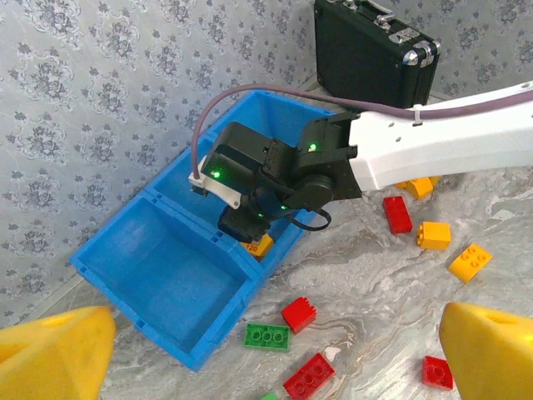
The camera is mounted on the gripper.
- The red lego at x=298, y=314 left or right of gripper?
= right
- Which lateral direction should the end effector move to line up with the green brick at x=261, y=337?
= left
